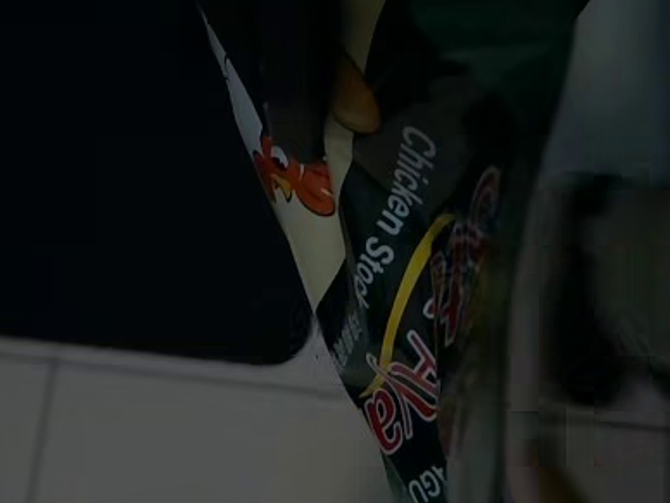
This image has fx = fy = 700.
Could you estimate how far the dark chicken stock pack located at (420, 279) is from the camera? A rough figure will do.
9 centimetres.
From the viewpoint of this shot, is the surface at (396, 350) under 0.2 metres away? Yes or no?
yes
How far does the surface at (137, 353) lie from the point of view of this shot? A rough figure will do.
That's 62 centimetres.
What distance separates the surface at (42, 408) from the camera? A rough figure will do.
Approximately 63 centimetres.
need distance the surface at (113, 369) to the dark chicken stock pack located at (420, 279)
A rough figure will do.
Somewhere around 58 centimetres.
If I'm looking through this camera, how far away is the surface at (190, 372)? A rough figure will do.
Roughly 62 centimetres from the viewpoint.
